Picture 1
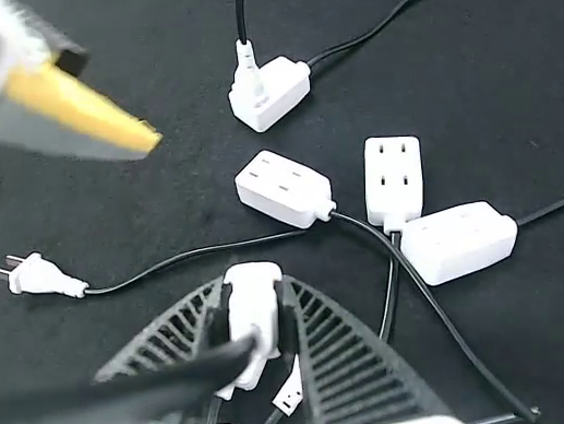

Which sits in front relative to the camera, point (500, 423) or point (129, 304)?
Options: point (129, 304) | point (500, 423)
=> point (500, 423)
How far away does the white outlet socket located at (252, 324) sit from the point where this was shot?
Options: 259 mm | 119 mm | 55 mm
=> 119 mm
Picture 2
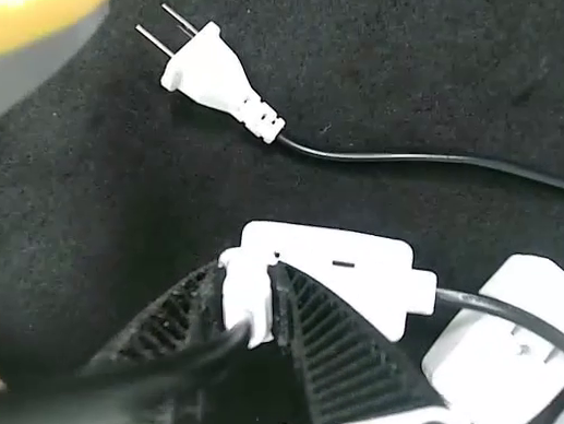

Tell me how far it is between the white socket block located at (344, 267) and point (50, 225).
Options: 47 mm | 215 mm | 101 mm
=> 101 mm
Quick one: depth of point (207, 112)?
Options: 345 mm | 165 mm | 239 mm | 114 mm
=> 165 mm
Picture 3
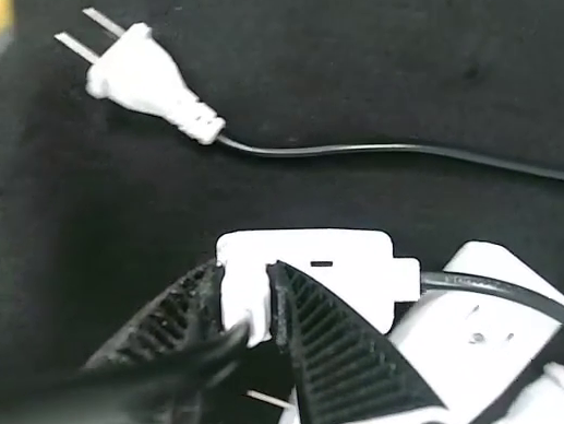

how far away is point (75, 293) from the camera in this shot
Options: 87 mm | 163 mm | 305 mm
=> 163 mm
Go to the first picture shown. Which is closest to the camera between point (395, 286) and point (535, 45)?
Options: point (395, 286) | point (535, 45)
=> point (395, 286)
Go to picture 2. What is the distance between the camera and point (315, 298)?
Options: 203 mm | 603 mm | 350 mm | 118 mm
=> 118 mm
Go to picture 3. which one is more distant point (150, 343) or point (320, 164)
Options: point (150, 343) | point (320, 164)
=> point (320, 164)
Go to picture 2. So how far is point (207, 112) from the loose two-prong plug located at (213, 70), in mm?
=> 16 mm
